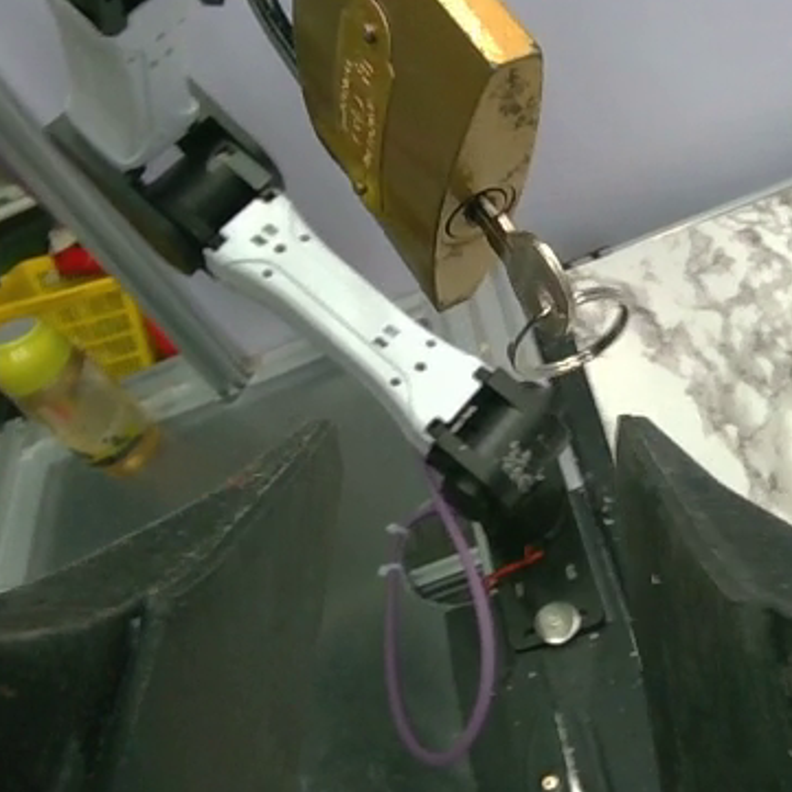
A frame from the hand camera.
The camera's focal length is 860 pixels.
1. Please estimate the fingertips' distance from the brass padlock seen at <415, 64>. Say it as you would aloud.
sixty-two millimetres
